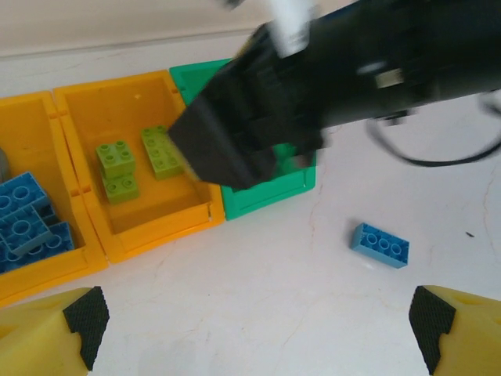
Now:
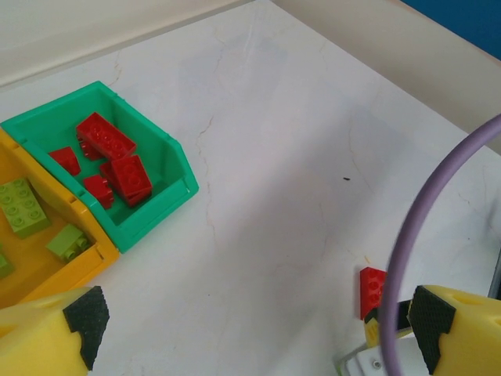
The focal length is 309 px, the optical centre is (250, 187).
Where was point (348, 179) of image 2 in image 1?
[472, 236]
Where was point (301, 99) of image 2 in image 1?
[444, 133]
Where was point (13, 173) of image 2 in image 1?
[161, 114]
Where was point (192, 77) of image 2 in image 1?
hidden
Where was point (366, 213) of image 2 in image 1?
[482, 281]
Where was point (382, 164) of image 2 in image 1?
out of view
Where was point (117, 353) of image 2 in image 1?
[192, 308]
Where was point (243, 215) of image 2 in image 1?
[346, 229]
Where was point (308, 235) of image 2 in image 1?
[407, 276]
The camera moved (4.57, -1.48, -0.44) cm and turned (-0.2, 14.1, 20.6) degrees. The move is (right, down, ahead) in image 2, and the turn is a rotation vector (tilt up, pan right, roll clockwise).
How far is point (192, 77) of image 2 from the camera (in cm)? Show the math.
Same point in image 1: hidden, so can't triangulate
Depth ≈ 54.2 cm
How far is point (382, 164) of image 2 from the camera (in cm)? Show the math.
Same point in image 1: out of view, so can't triangulate
Depth ≈ 53.4 cm
